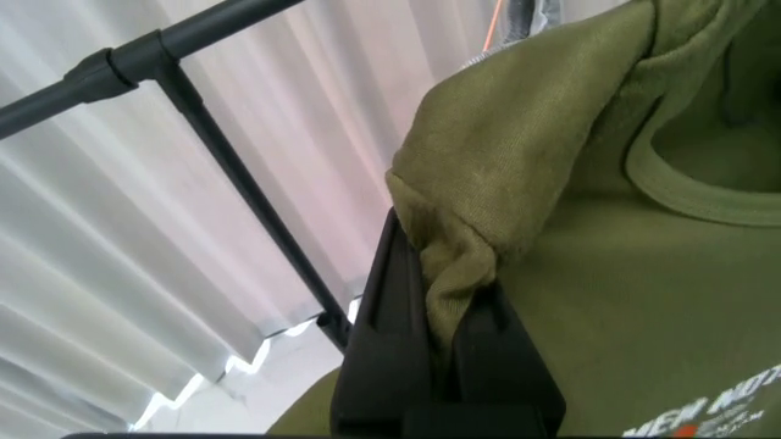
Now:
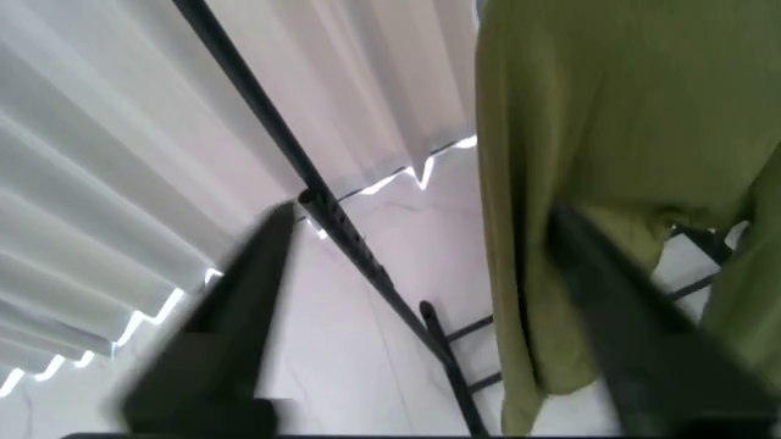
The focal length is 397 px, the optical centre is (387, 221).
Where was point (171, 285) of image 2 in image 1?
[192, 370]
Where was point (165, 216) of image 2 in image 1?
[196, 303]
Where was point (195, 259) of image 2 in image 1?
[217, 345]
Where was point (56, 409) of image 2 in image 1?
out of view
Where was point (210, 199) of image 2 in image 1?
[238, 288]
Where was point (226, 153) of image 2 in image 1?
[257, 248]
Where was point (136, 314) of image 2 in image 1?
[156, 396]
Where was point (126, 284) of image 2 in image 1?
[151, 366]
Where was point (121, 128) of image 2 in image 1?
[169, 225]
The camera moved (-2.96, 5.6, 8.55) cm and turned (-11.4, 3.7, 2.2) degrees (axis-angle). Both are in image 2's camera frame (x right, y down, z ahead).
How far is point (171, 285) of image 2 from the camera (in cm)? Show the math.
Same point in image 1: (192, 370)
Lens distortion: small
Corrected for the turn = (192, 370) rotated by (11.4, -3.7, -2.2) degrees = (175, 296)
Parallax in y = 296 - 285 = 11 px
Pixels from centre = 296 - 221 = 75 px
Depth = (focal length · move down - pixels from centre · move ahead) / parallax = (397 · 5.6 - 75 · 8.55) / 11 = (2223.2 - 641.25) / 11 = 1581.95 / 11 = 143.8 cm
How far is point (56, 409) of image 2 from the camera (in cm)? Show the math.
Same point in image 1: out of view, so can't triangulate
Depth by eye ≈ 140.3 cm
